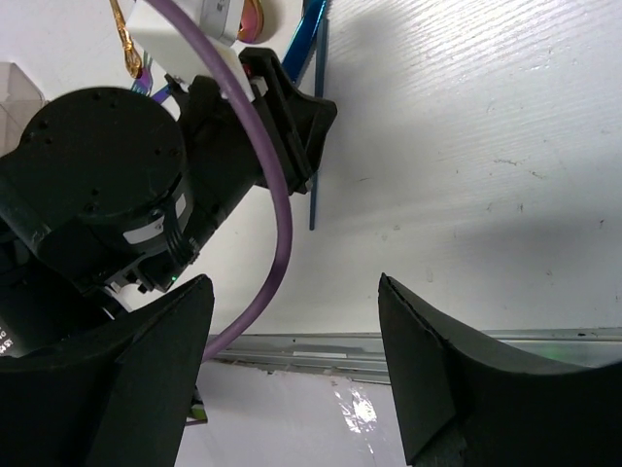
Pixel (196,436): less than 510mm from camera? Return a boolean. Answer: False
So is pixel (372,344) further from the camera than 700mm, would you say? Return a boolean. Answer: False
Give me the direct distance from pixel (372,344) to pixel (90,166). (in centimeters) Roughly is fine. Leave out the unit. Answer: 33
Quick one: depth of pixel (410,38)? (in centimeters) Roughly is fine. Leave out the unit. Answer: 28
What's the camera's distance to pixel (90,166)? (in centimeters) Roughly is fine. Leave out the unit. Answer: 14
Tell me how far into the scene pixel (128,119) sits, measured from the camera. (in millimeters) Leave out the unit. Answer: 147
